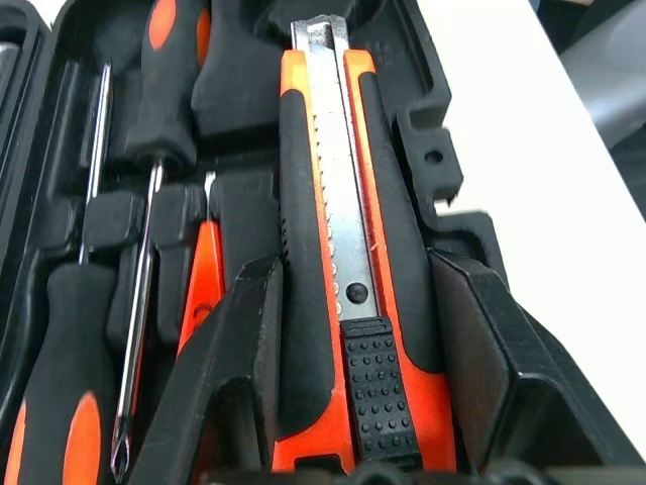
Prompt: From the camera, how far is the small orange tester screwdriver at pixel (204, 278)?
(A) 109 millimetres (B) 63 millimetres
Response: A

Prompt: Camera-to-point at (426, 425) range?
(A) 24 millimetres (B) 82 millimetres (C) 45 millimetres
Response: B

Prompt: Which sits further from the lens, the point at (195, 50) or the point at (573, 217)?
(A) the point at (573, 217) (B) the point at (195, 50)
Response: B

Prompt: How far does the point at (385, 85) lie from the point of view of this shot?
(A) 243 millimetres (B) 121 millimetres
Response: B

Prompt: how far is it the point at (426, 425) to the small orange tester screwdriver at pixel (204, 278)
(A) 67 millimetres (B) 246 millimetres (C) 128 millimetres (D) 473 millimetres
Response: A

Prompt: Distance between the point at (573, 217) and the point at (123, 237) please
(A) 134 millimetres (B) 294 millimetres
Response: A

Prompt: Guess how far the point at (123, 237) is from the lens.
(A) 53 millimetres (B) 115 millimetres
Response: B

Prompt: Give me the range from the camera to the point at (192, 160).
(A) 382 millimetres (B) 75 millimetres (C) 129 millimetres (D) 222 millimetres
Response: C

